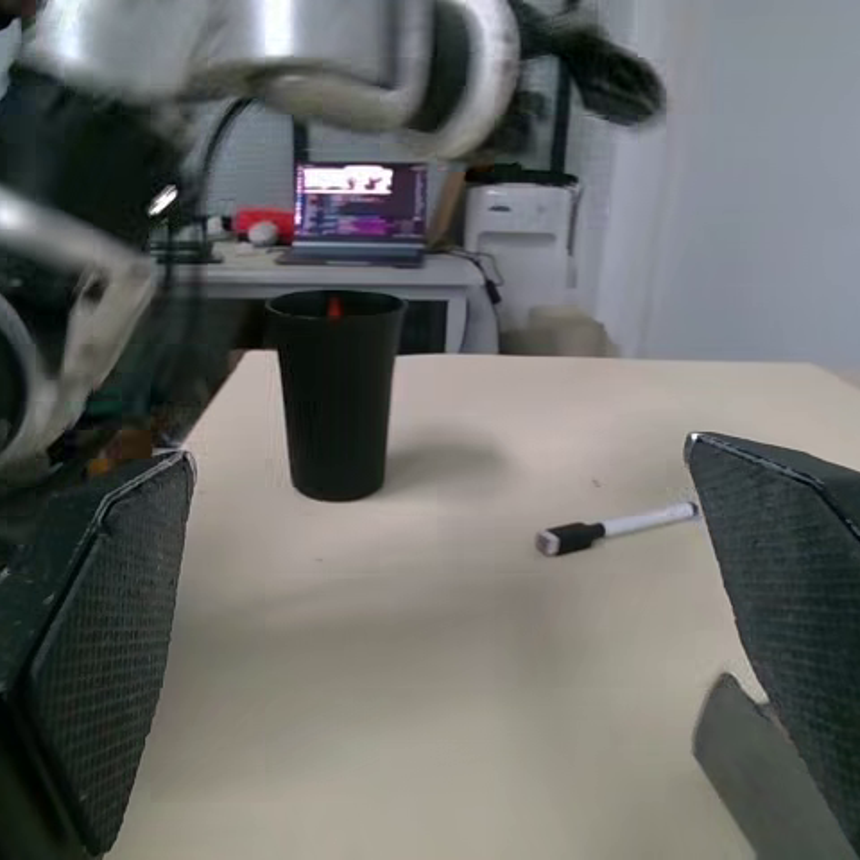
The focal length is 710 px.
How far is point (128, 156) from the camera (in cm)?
23.8
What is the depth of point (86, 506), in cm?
7.3
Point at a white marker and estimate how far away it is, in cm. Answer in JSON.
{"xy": [581, 536], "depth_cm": 36.6}
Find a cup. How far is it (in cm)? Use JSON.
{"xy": [341, 447], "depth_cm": 40.8}
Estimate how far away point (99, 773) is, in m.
0.067
